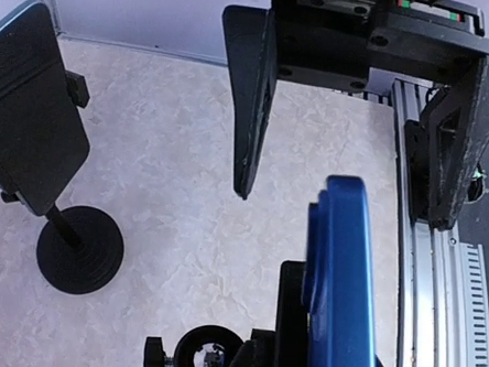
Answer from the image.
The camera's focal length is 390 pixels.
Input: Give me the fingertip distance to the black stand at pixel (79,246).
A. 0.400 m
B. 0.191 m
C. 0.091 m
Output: A
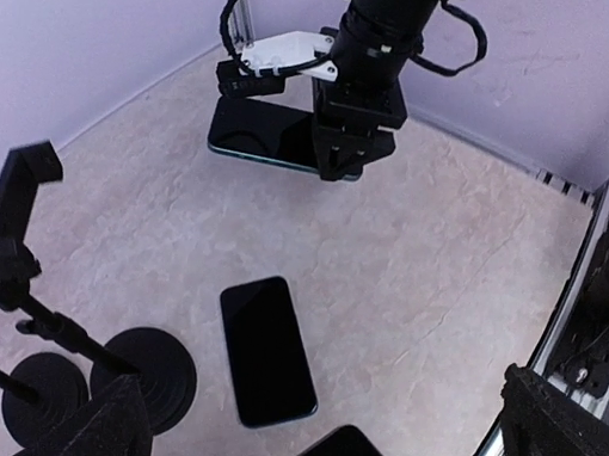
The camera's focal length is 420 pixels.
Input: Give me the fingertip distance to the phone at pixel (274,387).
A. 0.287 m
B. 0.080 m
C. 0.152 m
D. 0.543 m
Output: A
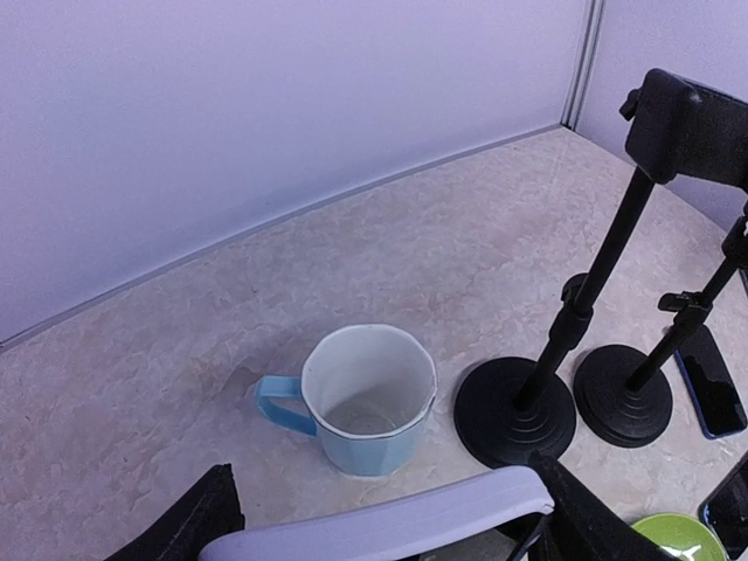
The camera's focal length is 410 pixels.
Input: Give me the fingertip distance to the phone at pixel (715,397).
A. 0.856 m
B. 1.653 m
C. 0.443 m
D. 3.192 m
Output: C
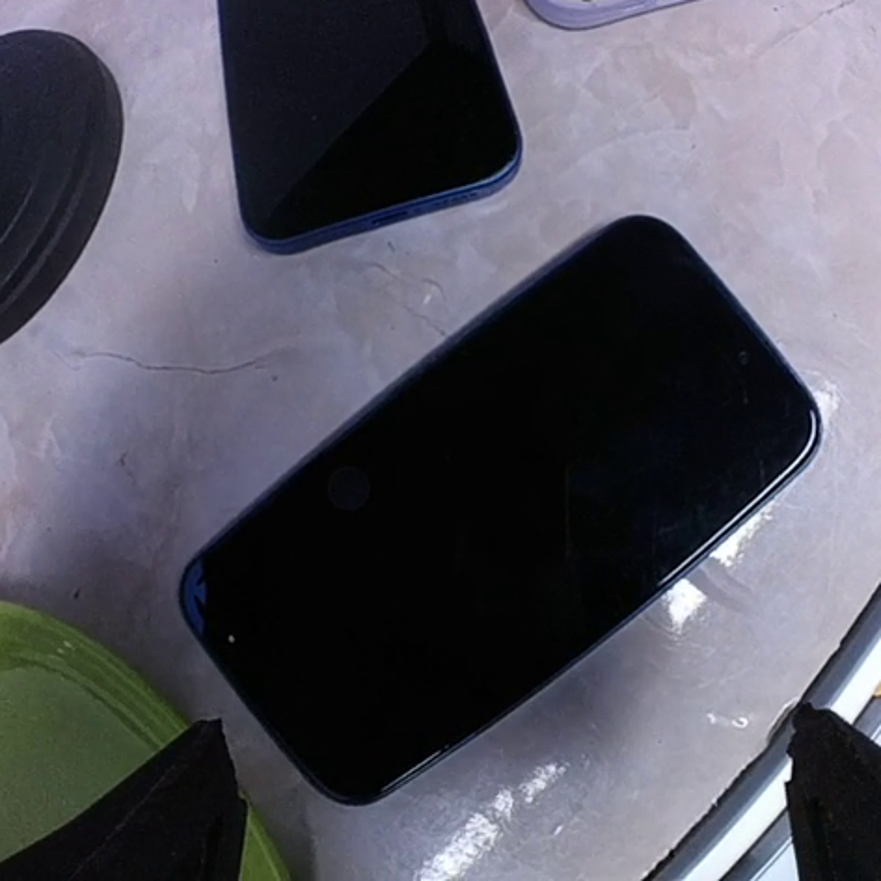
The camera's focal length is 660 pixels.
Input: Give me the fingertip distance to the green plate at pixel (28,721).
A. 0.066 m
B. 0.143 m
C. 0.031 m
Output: B
